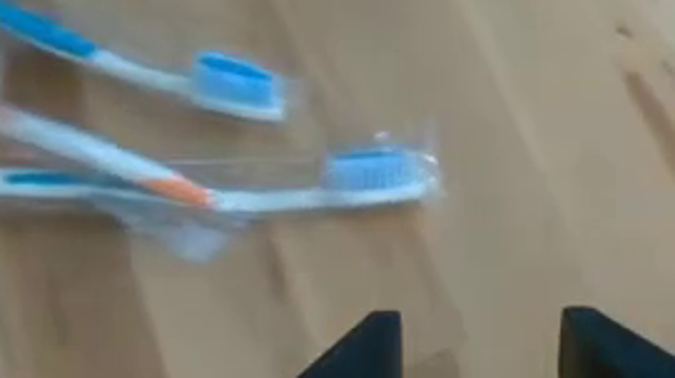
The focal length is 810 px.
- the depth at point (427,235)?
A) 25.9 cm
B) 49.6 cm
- A
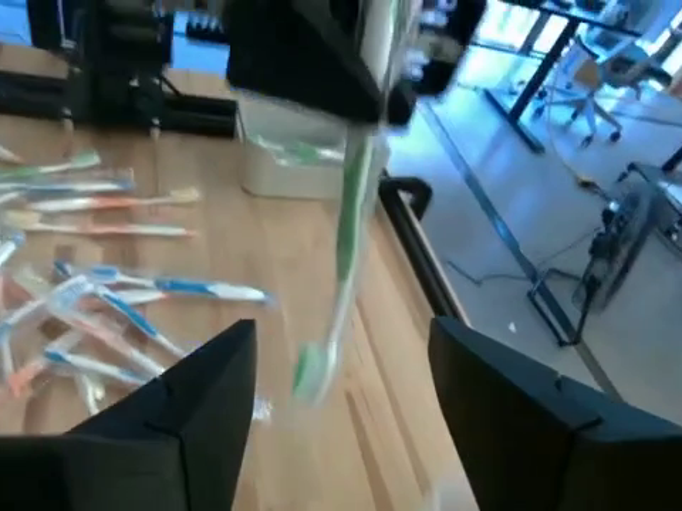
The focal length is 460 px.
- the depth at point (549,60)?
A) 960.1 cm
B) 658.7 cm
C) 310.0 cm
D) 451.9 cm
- C
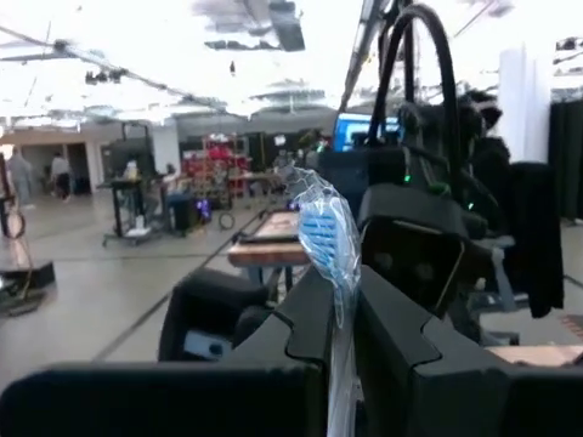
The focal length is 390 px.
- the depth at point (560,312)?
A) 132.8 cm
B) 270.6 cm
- B
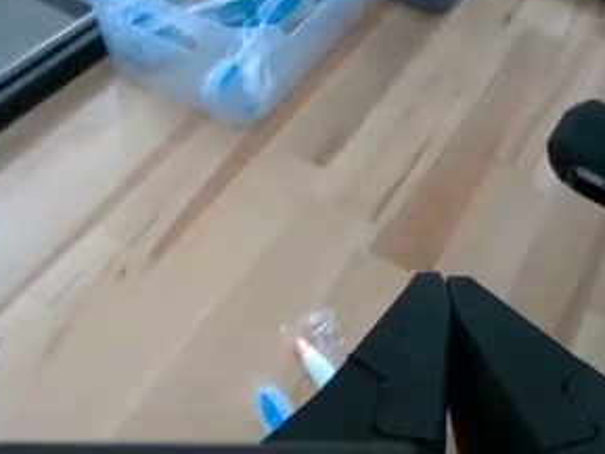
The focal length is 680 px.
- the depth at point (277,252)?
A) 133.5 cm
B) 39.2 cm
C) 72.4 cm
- B
